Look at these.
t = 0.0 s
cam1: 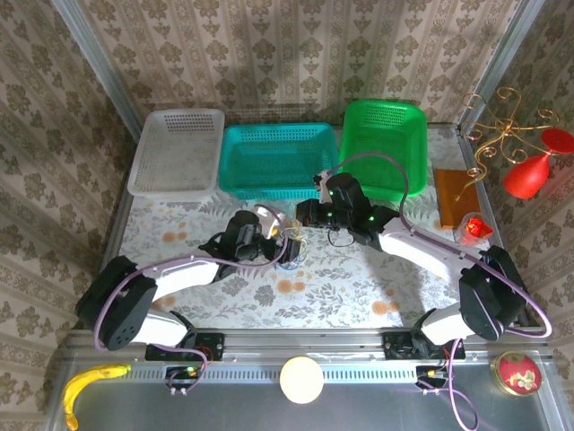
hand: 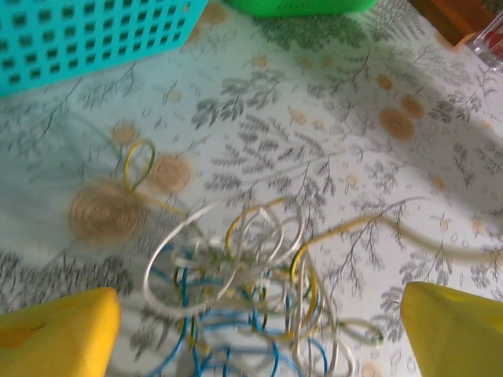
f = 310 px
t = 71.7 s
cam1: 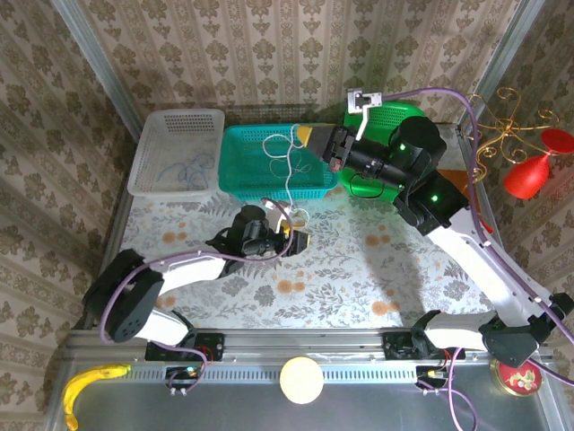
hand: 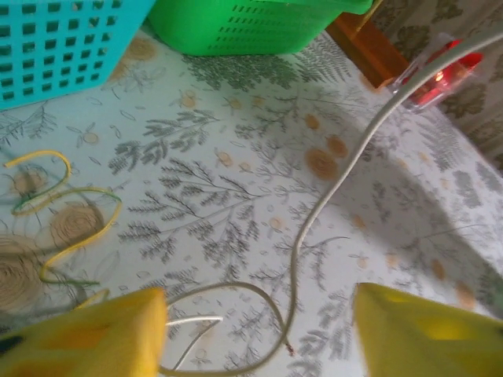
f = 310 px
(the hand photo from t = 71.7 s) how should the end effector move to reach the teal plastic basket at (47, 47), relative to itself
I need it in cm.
left 11, up 7 and forward 11
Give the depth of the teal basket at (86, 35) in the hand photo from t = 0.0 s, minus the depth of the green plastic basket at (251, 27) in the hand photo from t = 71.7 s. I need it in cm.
-11
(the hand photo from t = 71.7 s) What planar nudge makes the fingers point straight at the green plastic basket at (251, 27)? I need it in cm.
left 0 and up 8
